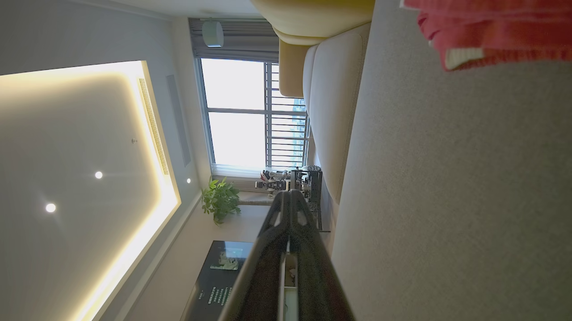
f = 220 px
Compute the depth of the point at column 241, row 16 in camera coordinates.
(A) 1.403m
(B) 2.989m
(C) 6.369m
B

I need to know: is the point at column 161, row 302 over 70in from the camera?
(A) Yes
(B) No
A

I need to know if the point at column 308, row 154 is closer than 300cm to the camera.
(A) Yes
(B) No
B

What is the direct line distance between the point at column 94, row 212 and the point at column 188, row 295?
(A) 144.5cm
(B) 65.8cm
A

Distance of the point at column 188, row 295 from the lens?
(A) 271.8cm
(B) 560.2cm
A

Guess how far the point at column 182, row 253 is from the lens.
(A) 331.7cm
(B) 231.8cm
A

